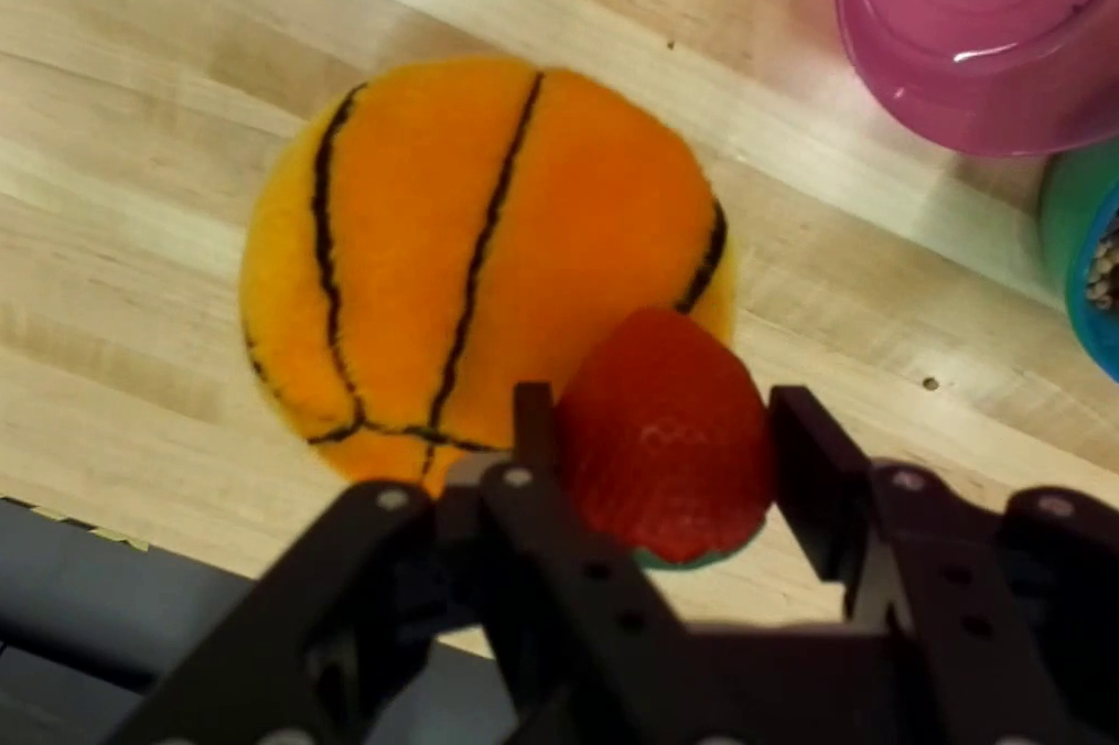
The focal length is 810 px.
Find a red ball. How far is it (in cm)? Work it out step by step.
Pixel: (667, 436)
Endpoints: (579, 367), (760, 527)
Size in the image = √((760 − 579)² + (527 − 367)²) = 242 px
Physical size ≈ 4.4 cm
Distance = focal length × physical size ÷ size in the image = 810 × 4.4 ÷ 242 = 14.7 cm
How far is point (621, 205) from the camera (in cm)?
17.3
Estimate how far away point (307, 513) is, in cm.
40.4
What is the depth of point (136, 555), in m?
1.911
